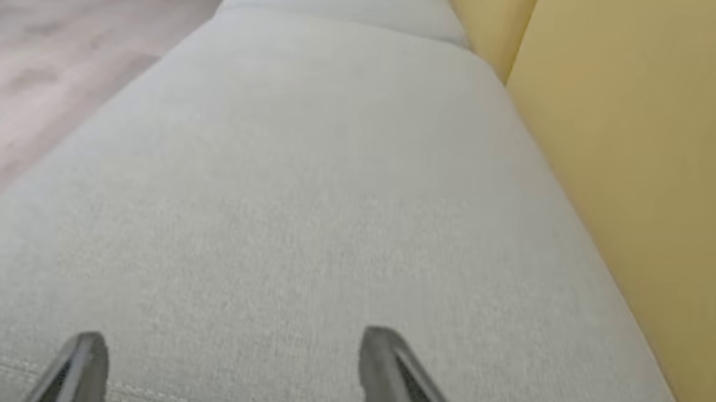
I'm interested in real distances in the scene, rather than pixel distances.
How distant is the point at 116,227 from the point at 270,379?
0.559 ft

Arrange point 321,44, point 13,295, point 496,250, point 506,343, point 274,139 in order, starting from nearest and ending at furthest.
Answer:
point 13,295 → point 506,343 → point 496,250 → point 274,139 → point 321,44

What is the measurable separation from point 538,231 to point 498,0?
954 mm

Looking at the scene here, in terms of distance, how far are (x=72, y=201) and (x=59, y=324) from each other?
0.14m

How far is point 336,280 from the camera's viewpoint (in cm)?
44.3

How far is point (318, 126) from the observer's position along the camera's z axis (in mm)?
686

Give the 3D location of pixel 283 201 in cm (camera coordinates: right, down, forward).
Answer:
(-6.0, 0.0, 51.9)

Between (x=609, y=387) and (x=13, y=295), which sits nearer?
(x=13, y=295)

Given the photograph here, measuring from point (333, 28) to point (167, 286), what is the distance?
0.84 m

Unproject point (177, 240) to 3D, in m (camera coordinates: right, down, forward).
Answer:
(-0.128, 0.026, 0.441)

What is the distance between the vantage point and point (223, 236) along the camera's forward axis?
456mm

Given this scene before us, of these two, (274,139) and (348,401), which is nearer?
(348,401)

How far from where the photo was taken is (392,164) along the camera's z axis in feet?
2.12

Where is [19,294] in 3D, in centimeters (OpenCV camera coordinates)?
(-21.1, 5.6, 36.6)

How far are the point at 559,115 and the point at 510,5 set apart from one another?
479 mm

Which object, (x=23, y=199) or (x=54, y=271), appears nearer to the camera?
(x=54, y=271)

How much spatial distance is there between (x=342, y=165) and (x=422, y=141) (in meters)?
0.15

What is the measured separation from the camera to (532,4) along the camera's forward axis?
1335 mm

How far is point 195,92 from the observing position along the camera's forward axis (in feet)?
2.40

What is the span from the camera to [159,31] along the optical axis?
2358 millimetres

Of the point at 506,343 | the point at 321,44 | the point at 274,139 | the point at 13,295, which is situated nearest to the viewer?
the point at 13,295

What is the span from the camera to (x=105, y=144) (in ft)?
1.86

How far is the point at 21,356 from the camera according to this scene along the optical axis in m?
0.34
